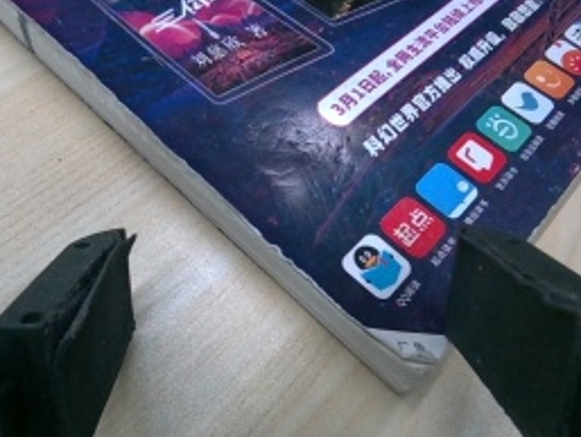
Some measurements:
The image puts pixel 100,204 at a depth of 11.9 cm.
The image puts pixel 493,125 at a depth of 14.0 cm.
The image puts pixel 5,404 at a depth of 5.9 cm.
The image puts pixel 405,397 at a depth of 10.9 cm.
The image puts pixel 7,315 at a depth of 6.1 cm.
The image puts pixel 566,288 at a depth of 7.0 cm.
